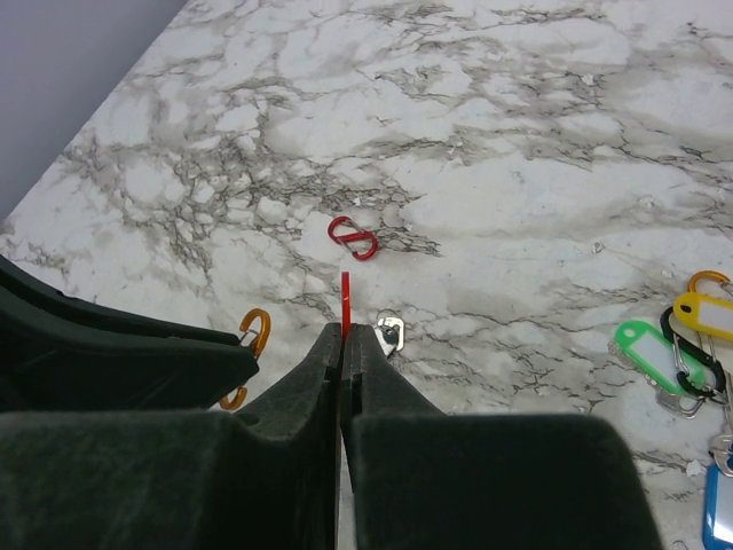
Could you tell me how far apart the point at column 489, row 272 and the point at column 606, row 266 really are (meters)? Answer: About 0.072 m
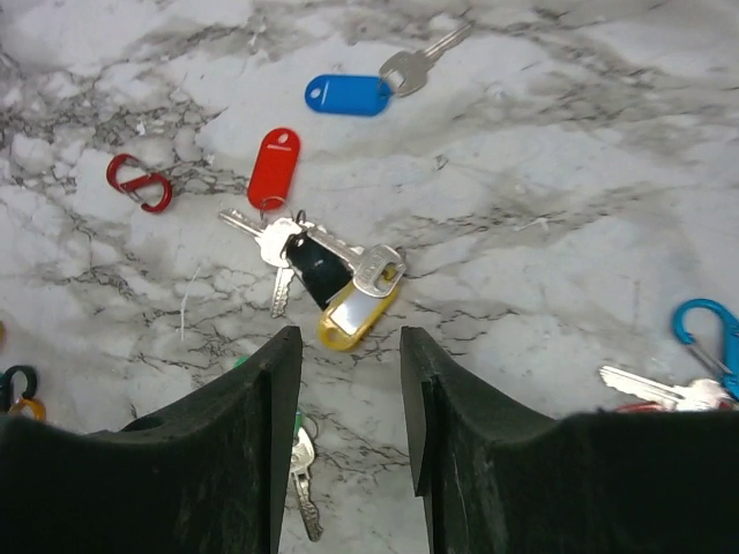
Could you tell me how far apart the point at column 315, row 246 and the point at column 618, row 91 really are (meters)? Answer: About 0.163 m
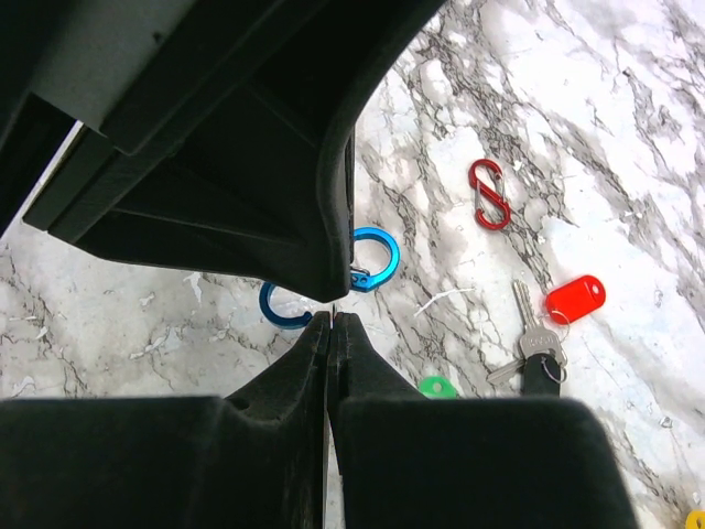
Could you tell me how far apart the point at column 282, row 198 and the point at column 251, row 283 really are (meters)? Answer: About 0.153 m
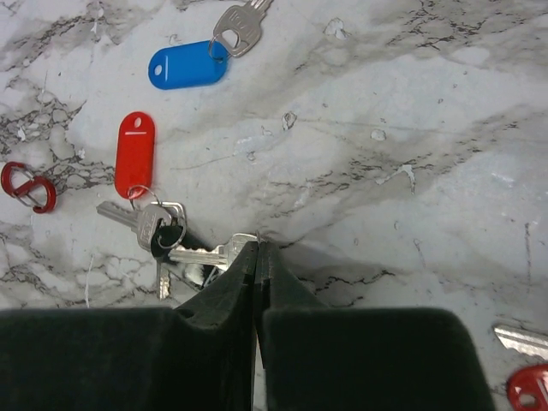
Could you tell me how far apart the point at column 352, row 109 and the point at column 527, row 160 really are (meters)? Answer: About 0.071 m
